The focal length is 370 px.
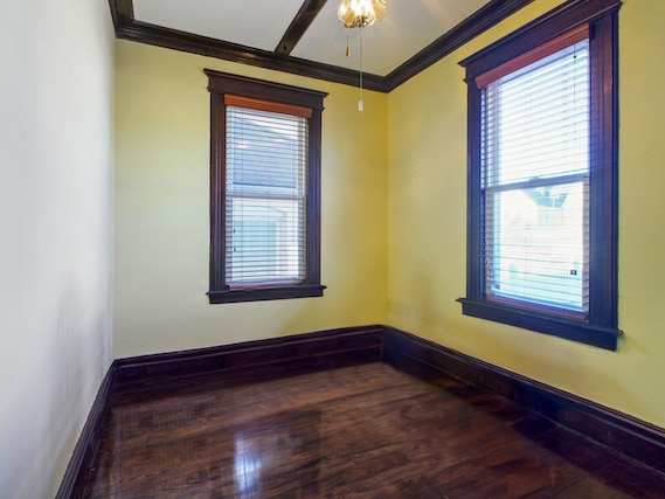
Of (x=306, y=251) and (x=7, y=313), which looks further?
(x=306, y=251)

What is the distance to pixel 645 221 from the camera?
177 centimetres

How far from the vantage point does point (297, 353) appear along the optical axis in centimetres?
337

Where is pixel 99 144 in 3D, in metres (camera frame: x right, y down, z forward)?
(-1.37, -0.62, 2.24)

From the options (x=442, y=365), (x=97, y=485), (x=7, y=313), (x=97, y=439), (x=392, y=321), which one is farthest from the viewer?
(x=392, y=321)

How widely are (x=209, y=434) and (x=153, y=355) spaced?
1059mm

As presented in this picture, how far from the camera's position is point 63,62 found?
1.50m

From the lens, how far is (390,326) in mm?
3714

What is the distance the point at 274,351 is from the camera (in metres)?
3.29

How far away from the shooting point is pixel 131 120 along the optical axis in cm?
283

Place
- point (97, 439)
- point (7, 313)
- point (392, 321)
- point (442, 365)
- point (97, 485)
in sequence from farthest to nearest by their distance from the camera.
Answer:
point (392, 321) > point (442, 365) > point (97, 439) > point (97, 485) > point (7, 313)

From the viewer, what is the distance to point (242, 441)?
205cm

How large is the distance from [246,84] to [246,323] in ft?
6.68

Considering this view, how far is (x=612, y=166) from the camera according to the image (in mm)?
1885

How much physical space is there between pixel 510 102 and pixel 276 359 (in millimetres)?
2744

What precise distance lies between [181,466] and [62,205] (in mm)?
1323

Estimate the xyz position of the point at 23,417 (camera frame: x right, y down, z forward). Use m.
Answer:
(-0.90, 0.49, 1.12)

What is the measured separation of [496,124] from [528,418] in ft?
6.46

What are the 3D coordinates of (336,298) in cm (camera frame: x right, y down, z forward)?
(4, 48, 358)

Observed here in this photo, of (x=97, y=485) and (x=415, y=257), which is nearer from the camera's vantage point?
(x=97, y=485)

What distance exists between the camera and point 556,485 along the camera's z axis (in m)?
1.62

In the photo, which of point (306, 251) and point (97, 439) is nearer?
point (97, 439)

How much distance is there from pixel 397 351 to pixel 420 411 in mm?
1217
